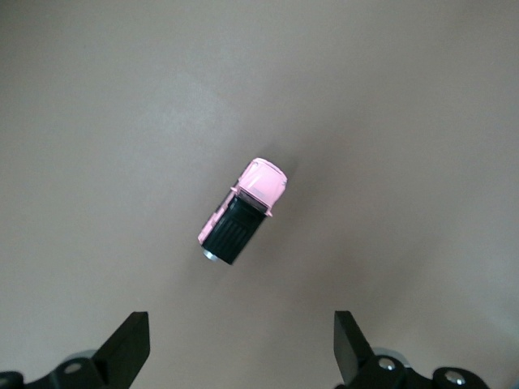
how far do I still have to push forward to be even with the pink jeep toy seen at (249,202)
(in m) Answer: 0.191m
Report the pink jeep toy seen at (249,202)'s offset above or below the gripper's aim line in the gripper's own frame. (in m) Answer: up by 0.041m
